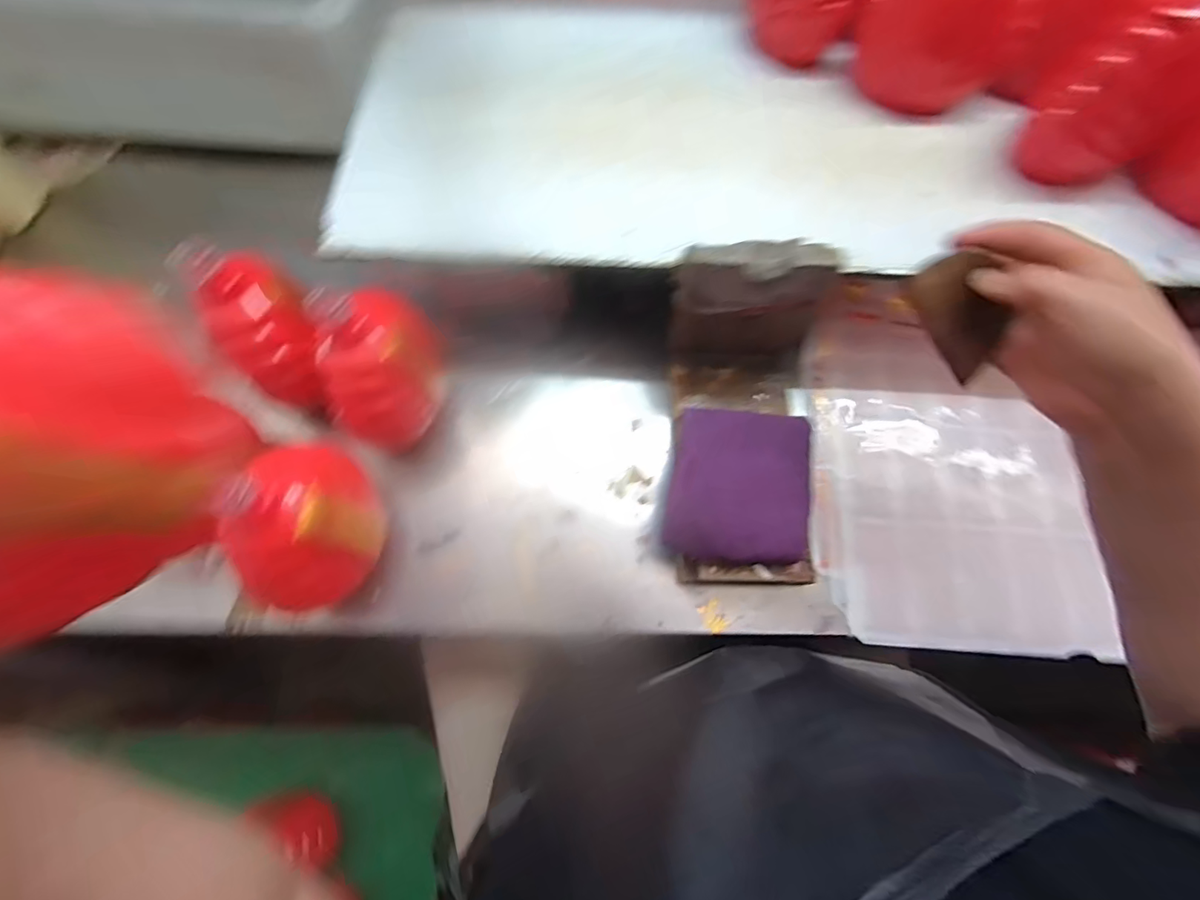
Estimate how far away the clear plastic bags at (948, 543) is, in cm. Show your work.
Edge pixels: (810, 529), (1092, 531)
Physical size ≈ 27.3 cm
Size in pixels = √((1092 − 810)² + (531 − 529)²) = 282 px
Focal length ≈ 510 px
Depth = focal length × physical size / size in pixels = 510 × 27.3 / 282 = 49.4 cm
